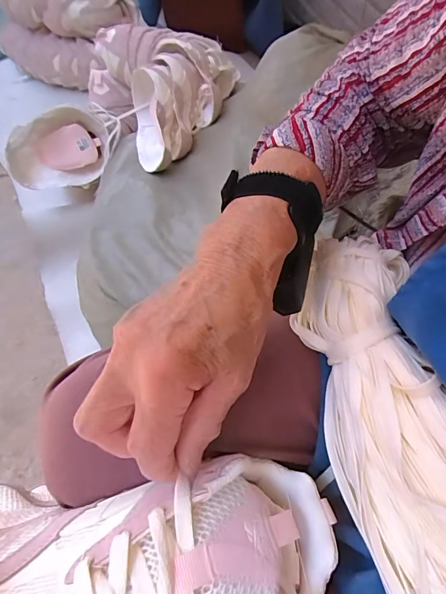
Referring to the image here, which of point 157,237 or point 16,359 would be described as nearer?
point 157,237

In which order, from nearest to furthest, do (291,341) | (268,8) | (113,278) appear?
(291,341) < (113,278) < (268,8)

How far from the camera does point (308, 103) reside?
10.13 inches

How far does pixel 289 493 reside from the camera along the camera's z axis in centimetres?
24.5

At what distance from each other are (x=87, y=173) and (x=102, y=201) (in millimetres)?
242

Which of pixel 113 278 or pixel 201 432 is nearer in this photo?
pixel 201 432

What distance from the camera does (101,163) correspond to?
0.891 metres

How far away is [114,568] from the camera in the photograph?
18.1 centimetres

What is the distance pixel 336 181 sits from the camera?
25.1cm

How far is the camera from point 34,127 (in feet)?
2.626

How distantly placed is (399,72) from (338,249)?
0.407ft

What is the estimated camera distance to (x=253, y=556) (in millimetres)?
193

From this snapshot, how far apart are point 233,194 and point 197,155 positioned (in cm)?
53.8

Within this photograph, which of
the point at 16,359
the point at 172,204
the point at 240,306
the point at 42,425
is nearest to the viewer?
the point at 240,306

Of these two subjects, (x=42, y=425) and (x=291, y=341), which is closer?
(x=42, y=425)

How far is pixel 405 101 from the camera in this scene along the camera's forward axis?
0.235 metres

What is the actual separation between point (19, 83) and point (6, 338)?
39.03 inches

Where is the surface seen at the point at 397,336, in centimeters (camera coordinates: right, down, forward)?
(12.1, 2.7, 24.7)

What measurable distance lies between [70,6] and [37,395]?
1138 millimetres

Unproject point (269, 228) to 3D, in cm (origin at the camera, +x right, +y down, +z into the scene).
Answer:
(2.8, -3.9, 21.0)

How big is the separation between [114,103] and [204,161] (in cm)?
43.5

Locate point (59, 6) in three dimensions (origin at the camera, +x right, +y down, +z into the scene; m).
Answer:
(-0.472, -0.867, 1.166)

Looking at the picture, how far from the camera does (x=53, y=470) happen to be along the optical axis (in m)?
0.236
